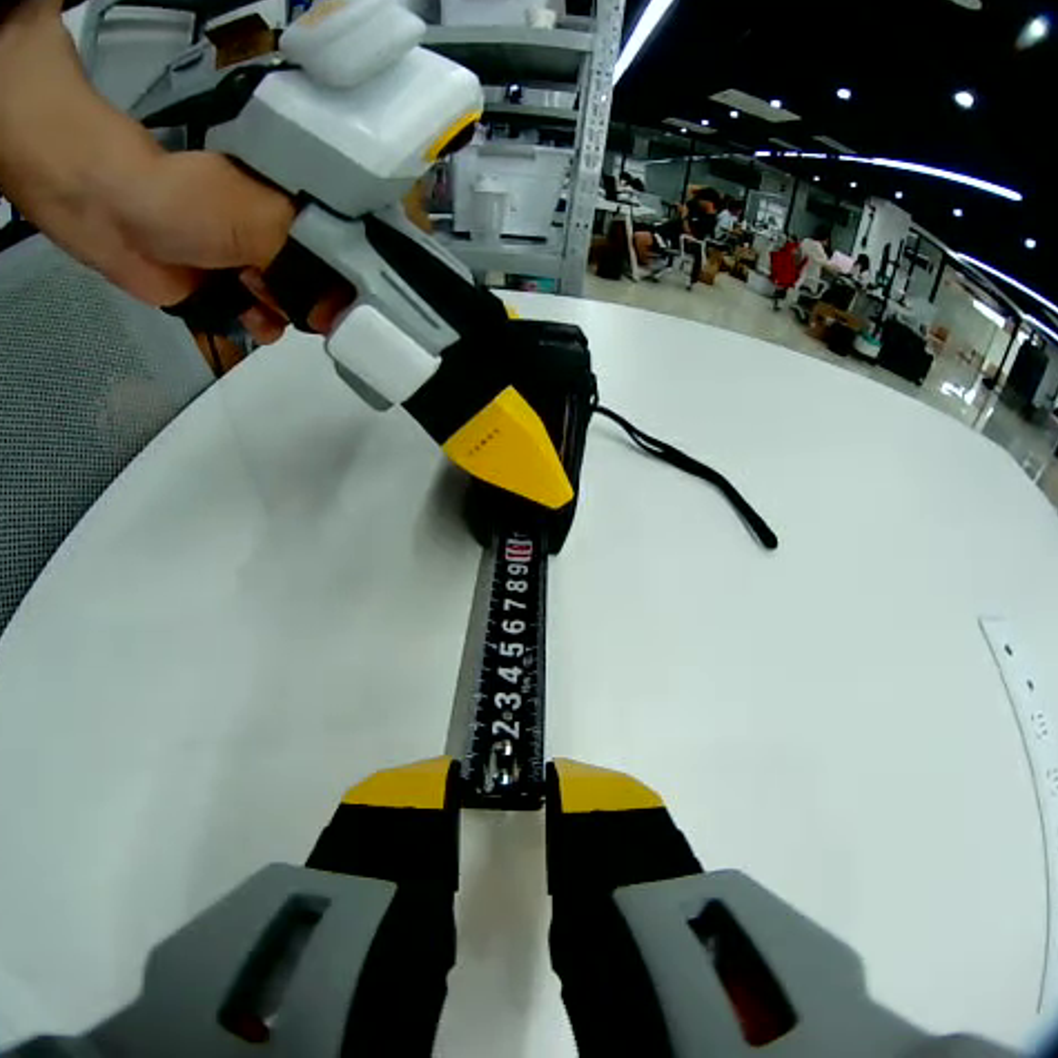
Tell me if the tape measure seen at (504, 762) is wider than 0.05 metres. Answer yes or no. no
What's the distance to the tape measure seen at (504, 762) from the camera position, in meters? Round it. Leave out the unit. 0.12
